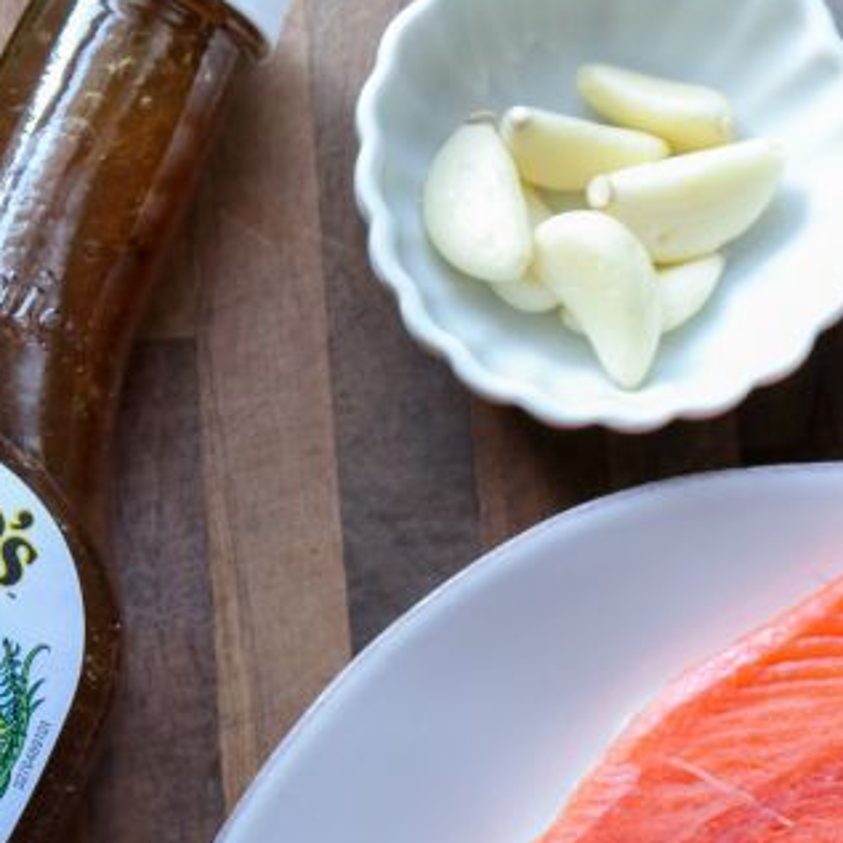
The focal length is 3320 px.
Please tell me how long the peeled garlic clove located at [692, 198] is. [cm] Round it. 3
Estimate the true distance between the peeled garlic clove located at [692, 198] and the white bowl rim located at [618, 402]. [cm] Round it. 3
How much distance separates the camera from the white bowl rim located at [618, 402]? [cm] Round it. 49
